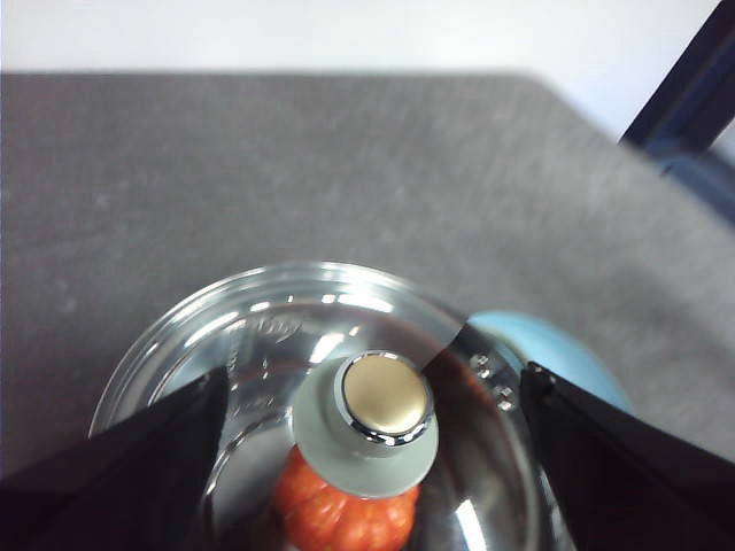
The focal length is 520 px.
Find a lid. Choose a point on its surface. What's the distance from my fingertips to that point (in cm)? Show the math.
Where the fingertips would meet: at (375, 381), depth ≈ 13.3 cm
Lid: at (334, 380), depth ≈ 22.6 cm
Forward = object depth − fingertip depth = 22.6 − 13.3 = 9.3 cm
Right of the fingertips ≈ -1.8 cm
Down from the fingertips ≈ 1.8 cm
Straight-line distance = √(forward² + right² + down²) = √(9.3² + (-1.8)² + 1.8²) = 9.6 cm
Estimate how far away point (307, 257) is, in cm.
52.8
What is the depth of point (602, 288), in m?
0.646
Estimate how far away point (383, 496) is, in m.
0.222
